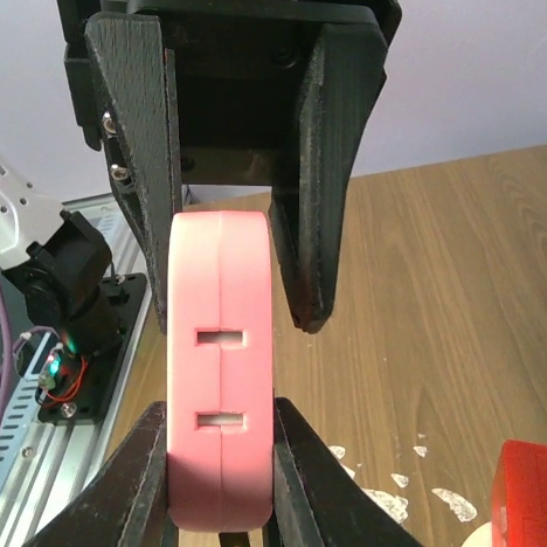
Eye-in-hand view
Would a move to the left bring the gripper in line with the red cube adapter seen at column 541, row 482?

Nope

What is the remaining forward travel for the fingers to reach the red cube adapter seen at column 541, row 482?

7.8 cm ahead.

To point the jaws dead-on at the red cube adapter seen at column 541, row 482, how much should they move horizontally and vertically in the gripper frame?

Move 15.5 cm to the right and 11.6 cm down.

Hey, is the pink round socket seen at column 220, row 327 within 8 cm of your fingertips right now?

Yep

